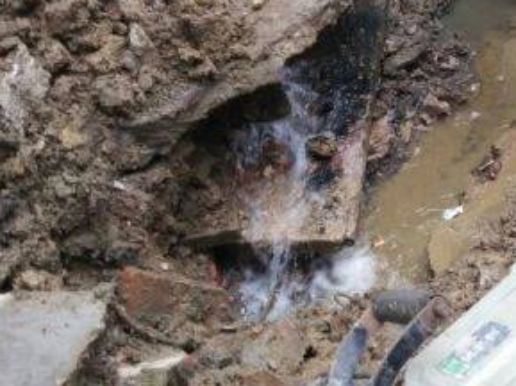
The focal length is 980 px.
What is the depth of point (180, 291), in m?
3.33
